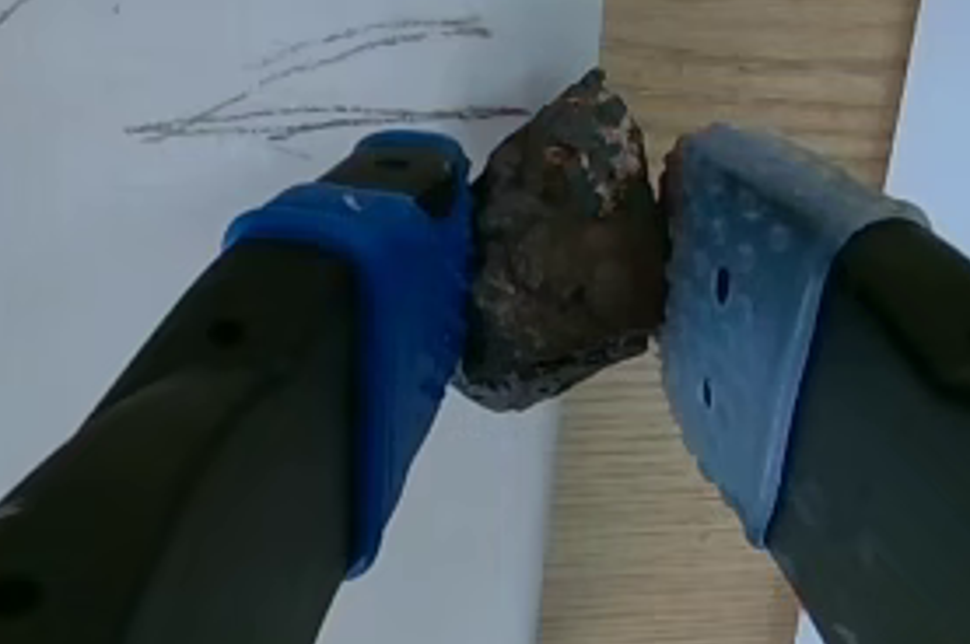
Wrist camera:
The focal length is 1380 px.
**How far does the white rectangular ceramic streak plate lie from the point of view of this shot in cm? Return JSON.**
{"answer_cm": 12.2}

**How wide is the dark brown lumpy mineral, so I know how far to open the claw in cm? Return JSON.**
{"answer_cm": 1.9}

**How much distance lies between the white rectangular ceramic streak plate at column 96, row 271 and the dark brown lumpy mineral at column 562, row 239, point to point in cm? Return JSON.**
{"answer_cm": 4.4}

**depth of the dark brown lumpy mineral
In cm, please. Return JSON.**
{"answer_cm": 13.4}

